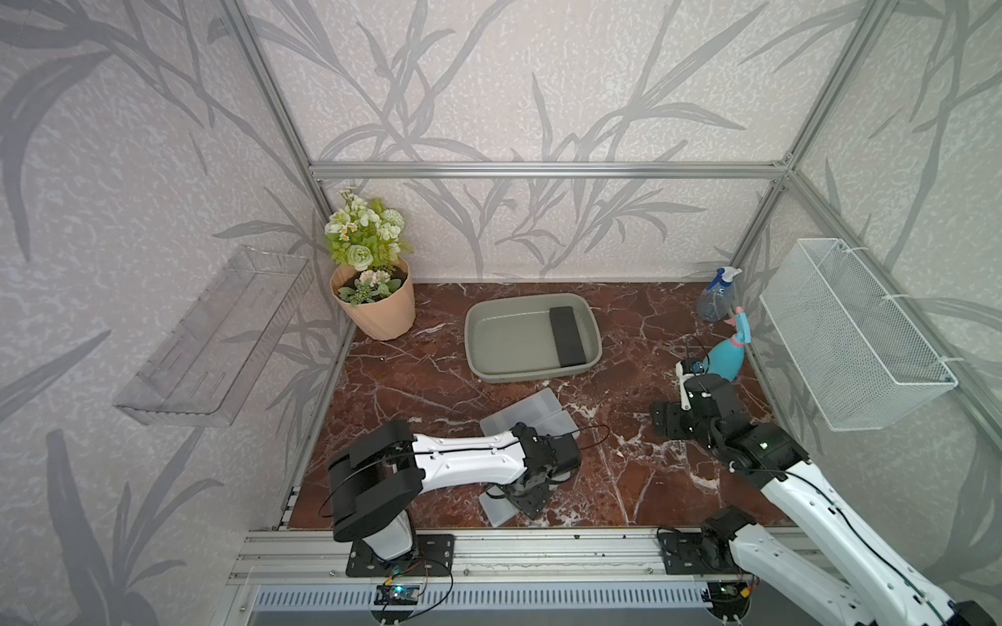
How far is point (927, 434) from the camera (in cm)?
65.3
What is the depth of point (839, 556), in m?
0.45
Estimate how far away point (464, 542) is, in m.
0.79
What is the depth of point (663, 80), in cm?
83.4
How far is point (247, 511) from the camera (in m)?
0.78
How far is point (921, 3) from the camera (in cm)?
66.2
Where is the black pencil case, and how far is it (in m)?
(566, 334), 1.093 m
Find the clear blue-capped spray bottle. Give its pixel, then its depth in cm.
(713, 304), 116.4 cm
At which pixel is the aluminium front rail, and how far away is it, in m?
(484, 559), 0.757 m
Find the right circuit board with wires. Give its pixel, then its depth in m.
(729, 598), 0.727 m
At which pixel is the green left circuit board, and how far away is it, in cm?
(385, 594), 72.6 cm
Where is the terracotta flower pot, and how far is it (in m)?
(385, 318), 0.979 m
